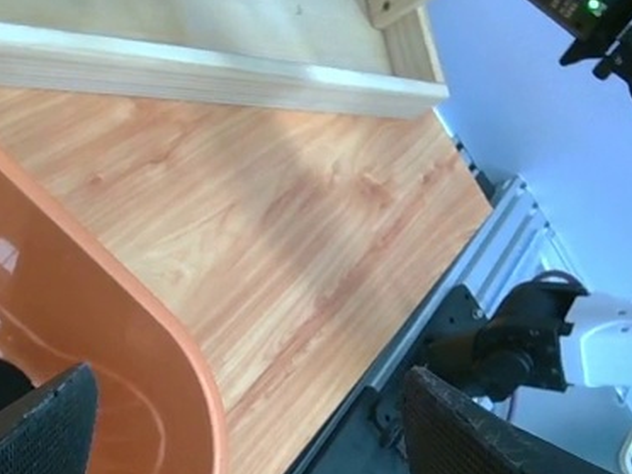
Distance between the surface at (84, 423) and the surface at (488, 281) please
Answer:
The Euclidean distance from the surface at (84, 423) to the surface at (488, 281) measures 65.6 cm.
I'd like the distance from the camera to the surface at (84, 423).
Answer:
The depth of the surface at (84, 423) is 13.3 cm.
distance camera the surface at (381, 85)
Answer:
The surface at (381, 85) lies at roughly 62.9 cm from the camera.
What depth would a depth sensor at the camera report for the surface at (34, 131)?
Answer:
The surface at (34, 131) sits 44.4 cm from the camera.
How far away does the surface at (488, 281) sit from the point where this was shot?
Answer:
By my estimate, the surface at (488, 281) is 74.5 cm from the camera.
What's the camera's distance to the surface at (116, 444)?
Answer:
The surface at (116, 444) is at a depth of 33.5 cm.
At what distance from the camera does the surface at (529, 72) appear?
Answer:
By my estimate, the surface at (529, 72) is 77.7 cm from the camera.
